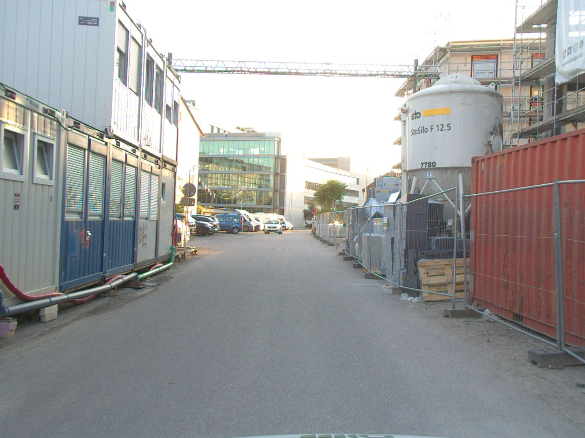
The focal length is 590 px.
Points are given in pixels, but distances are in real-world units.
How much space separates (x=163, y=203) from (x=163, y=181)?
0.61 m

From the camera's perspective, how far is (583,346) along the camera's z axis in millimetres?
7034

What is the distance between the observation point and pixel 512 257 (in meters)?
8.95

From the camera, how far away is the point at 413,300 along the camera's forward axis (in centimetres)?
1218

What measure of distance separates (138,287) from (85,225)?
3587 millimetres

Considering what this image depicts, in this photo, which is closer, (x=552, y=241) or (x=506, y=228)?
(x=552, y=241)

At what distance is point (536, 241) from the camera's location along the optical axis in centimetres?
819

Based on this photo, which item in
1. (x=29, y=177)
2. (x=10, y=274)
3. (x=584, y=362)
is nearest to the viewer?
(x=584, y=362)

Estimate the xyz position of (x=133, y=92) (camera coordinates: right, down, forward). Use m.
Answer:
(-3.69, -2.80, 13.84)

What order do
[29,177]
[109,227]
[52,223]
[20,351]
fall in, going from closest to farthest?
[20,351] < [29,177] < [52,223] < [109,227]

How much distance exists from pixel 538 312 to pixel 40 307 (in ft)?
23.2

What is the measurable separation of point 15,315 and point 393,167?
43.8 m

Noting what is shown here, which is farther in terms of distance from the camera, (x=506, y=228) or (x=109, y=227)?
(x=109, y=227)

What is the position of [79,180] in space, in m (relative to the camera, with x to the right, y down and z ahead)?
(-3.70, -0.64, 10.45)

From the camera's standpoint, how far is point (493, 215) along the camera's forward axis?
32.0 ft

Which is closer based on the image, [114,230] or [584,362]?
[584,362]

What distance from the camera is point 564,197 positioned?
24.1ft

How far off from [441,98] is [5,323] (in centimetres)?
1042

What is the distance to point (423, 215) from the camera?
1278 centimetres

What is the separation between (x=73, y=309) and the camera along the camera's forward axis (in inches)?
406

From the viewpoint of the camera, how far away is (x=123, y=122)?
42.8 ft

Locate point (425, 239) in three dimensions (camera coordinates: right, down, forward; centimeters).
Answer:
(290, 43, 1274)

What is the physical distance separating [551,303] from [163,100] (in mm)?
12272
